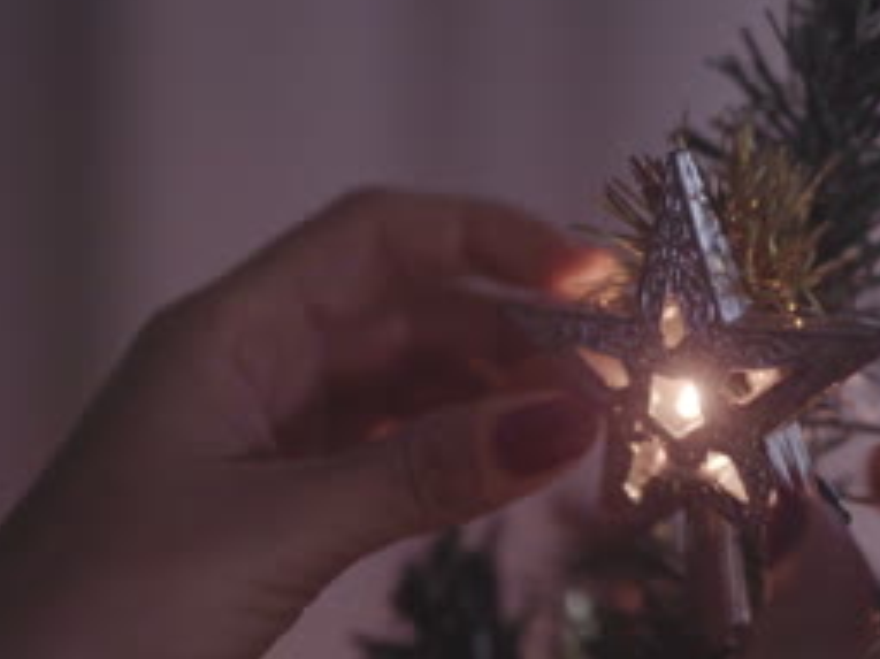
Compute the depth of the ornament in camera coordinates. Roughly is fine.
around 26 cm

